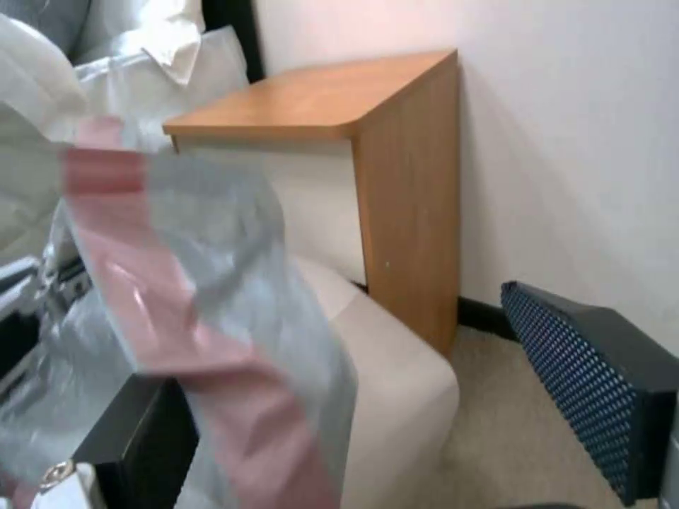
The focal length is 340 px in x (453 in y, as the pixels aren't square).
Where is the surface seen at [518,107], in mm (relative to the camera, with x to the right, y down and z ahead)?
(292, -185, 564)

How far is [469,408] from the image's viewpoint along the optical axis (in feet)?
2.121

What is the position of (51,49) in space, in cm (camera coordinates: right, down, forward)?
(-38.3, -20.5, 44.8)

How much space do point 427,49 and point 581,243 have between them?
1.210 feet

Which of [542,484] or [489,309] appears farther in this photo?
[489,309]

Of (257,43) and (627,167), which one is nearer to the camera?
(627,167)

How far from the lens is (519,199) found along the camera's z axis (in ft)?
2.040

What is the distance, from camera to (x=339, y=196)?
415mm

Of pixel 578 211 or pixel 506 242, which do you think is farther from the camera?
pixel 506 242

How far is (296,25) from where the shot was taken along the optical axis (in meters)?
0.753

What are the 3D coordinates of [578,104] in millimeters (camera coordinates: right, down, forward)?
(358, -173, 515)

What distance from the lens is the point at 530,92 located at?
0.547m

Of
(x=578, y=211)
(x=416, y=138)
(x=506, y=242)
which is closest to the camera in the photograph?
(x=416, y=138)

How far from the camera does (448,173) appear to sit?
0.617m

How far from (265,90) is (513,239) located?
0.512 m

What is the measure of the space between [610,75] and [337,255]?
431mm

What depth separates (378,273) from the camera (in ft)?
1.494

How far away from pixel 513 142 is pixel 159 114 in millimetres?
638

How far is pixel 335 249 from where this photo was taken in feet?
1.492

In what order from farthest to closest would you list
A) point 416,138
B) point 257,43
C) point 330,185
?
point 257,43, point 416,138, point 330,185

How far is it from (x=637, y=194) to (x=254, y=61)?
2.575 feet

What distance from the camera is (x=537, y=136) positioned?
0.565 meters

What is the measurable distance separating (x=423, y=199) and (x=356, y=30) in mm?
318
